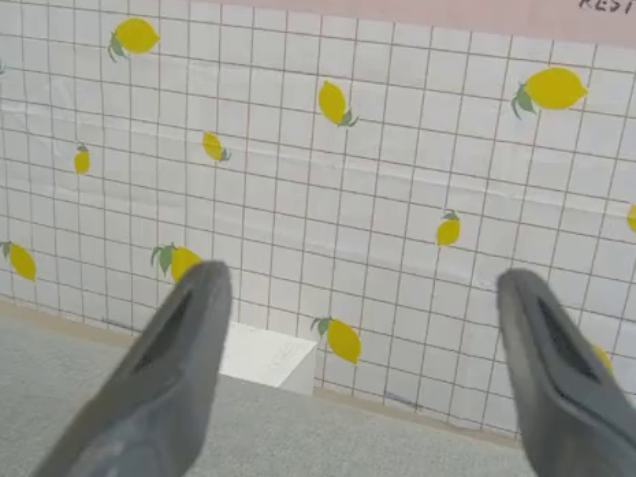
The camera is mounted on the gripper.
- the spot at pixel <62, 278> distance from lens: 45.9 in
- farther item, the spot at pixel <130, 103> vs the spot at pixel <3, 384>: the spot at pixel <130, 103>
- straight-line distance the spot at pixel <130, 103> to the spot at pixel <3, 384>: 25.4 in
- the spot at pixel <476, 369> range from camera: 36.8 in
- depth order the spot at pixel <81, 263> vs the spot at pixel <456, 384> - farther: the spot at pixel <81, 263>
